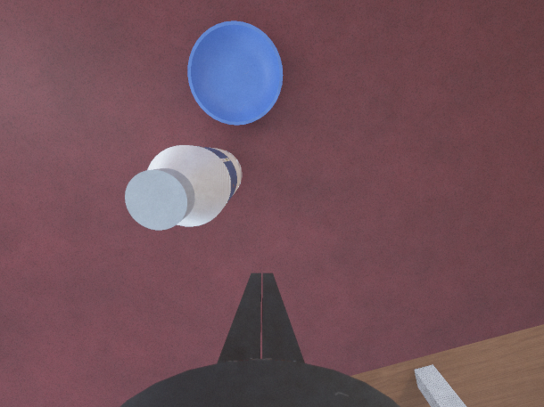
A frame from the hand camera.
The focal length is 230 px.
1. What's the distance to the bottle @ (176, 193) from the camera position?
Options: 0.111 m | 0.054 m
0.111 m
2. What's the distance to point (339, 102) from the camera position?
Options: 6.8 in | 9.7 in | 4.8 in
9.7 in
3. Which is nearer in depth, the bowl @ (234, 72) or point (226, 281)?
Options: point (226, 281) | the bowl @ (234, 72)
the bowl @ (234, 72)
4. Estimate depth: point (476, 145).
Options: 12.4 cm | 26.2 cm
26.2 cm
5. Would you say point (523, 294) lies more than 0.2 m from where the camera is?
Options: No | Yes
Yes
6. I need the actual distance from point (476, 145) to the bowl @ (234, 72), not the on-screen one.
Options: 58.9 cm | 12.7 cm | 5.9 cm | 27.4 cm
27.4 cm
